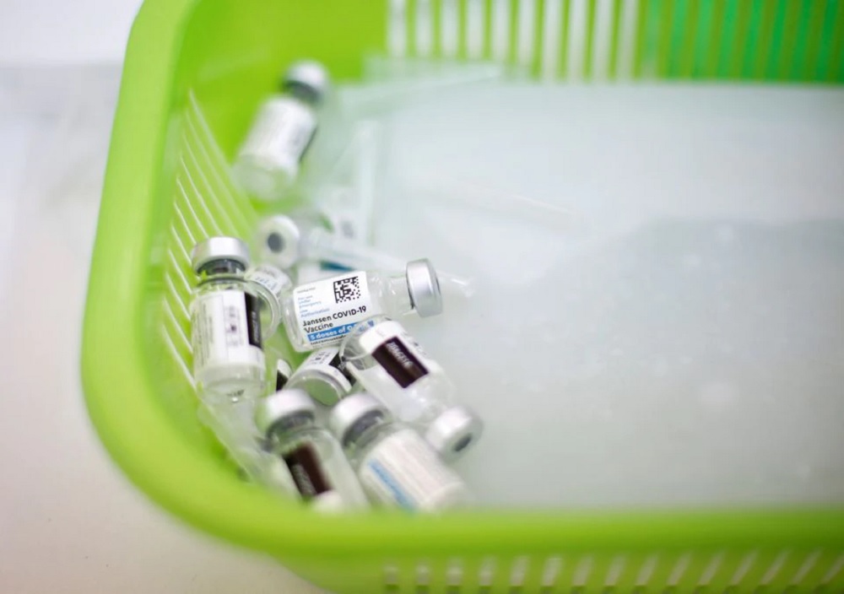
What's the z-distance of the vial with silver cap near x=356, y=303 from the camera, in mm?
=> 420mm
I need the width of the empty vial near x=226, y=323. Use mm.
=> 23mm
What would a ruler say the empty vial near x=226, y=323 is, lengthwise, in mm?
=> 54mm
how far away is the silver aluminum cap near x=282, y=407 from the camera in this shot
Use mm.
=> 387mm
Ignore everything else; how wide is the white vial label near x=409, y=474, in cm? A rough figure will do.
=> 2cm
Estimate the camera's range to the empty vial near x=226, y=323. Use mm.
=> 398mm
